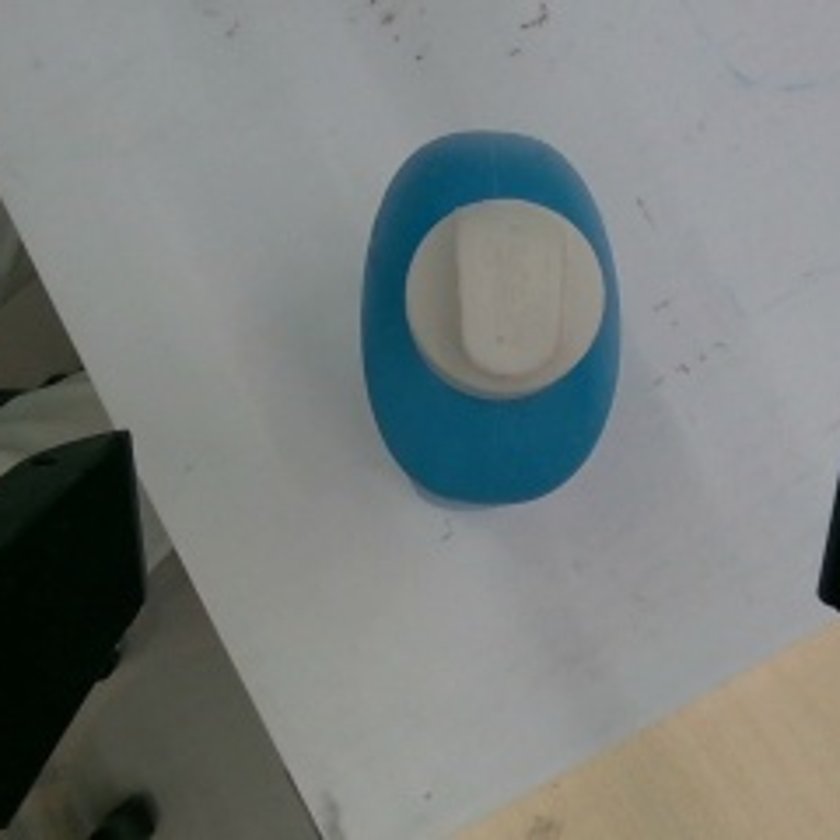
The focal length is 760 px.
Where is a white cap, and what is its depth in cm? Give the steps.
Location: (502, 271)
Edges: (407, 299), (603, 299)
Span in pixels = 603 - 407 = 196 px
Actual span: about 3.2 cm
Distance = focal length * actual span / span in pixels = 760 * 3.2 / 196 = 12.4 cm
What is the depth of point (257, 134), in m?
0.326
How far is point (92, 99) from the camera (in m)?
0.329
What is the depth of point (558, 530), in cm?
30.8
